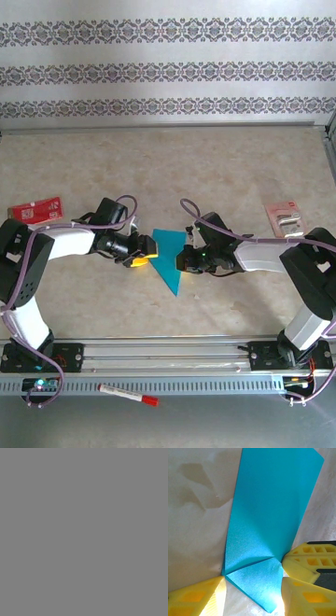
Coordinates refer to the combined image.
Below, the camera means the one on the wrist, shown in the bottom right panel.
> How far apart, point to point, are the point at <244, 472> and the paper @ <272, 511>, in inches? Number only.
1.6
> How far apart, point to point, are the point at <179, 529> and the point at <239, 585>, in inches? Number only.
2.8
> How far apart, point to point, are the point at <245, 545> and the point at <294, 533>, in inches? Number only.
3.1
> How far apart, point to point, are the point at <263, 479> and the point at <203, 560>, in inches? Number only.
2.4
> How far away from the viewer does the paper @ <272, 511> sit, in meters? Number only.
0.107
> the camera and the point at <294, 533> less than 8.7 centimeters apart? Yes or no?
No.
